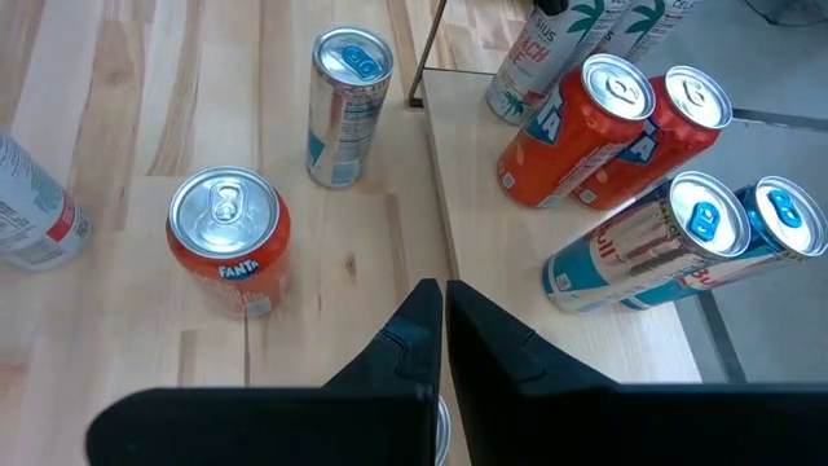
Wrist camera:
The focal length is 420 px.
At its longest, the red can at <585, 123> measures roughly 5.0 inches.
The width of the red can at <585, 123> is 2.3 inches.
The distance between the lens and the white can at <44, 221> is 10.0 inches.
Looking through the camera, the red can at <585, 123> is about 10.6 inches away.
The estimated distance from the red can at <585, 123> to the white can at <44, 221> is 13.5 inches.
